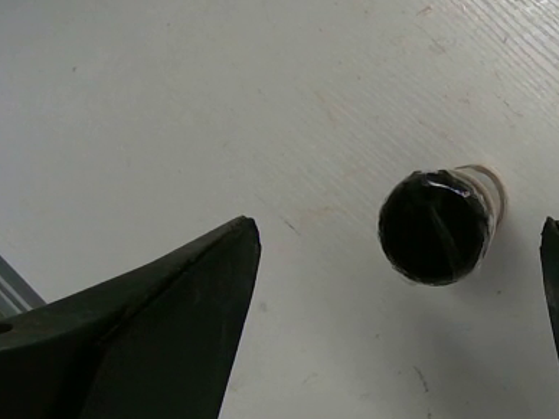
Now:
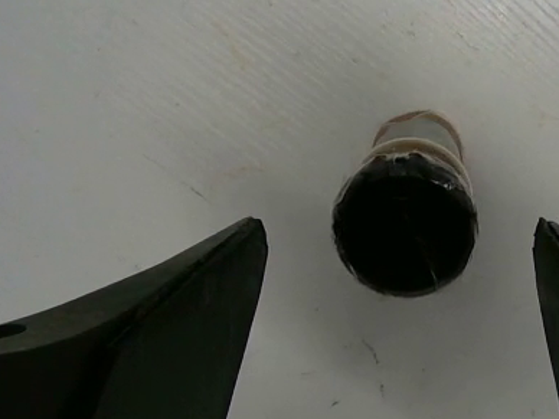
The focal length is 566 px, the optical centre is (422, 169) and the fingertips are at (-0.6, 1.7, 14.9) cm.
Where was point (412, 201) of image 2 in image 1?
[436, 205]
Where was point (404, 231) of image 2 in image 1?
[430, 228]
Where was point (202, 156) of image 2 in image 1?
[297, 196]
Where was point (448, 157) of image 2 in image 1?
[476, 185]
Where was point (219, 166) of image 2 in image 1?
[309, 205]
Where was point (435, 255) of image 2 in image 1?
[453, 249]
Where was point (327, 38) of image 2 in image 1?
[400, 104]
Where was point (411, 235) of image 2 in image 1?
[435, 232]
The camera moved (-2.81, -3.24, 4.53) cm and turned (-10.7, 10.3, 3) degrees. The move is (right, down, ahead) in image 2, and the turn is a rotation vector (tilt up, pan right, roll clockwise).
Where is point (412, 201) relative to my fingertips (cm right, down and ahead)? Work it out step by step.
Same point in image 1: (436, 205)
Lens distortion: small
Corrected for the turn = (436, 205) rotated by (10.7, -10.3, -3) degrees = (332, 100)
Shift in y = 100 - 201 = -101 px
Pixels from centre = 100 - 169 = -69 px
Depth = (focal length * move down - pixels from centre * move ahead) / shift = (566 * (-3.24) - (-69) * 4.53) / (-101) = (-1833.84 - (-312.57)) / (-101) = -1521.27 / (-101) = 15.1 cm
Right of the camera = (x - centre x) * depth / focal length = (412 - 422) * 15.1 / 566 = -0.3 cm
Down from the camera = (y - centre y) * depth / focal length = (201 - 169) * 15.1 / 566 = 0.9 cm
Offset = (right, down, depth) - fingertips = (-0.3, 0.9, 15.1) - (-0.6, 1.7, 14.9) = (0.3, -0.8, 0.2) cm
Between the fingers? maybe
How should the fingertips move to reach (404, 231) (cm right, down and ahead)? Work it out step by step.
Same point in image 1: (430, 228)
Lens distortion: small
Corrected for the turn = (430, 228) rotated by (10.7, -10.3, -3) degrees = (328, 124)
Shift in y = 124 - 231 = -107 px
Pixels from centre = 124 - 169 = -45 px
Depth = (focal length * move down - pixels from centre * move ahead) / shift = (566 * (-3.24) - (-45) * 4.53) / (-107) = (-1833.84 - (-203.85)) / (-107) = -1629.99 / (-107) = 15.2 cm
Right of the camera = (x - centre x) * depth / focal length = (404 - 422) * 15.2 / 566 = -0.5 cm
Down from the camera = (y - centre y) * depth / focal length = (231 - 169) * 15.2 / 566 = 1.7 cm
Offset = (right, down, depth) - fingertips = (-0.5, 1.7, 15.2) - (-0.6, 1.7, 14.9) = (0.1, 0.0, 0.3) cm
Between the fingers? yes
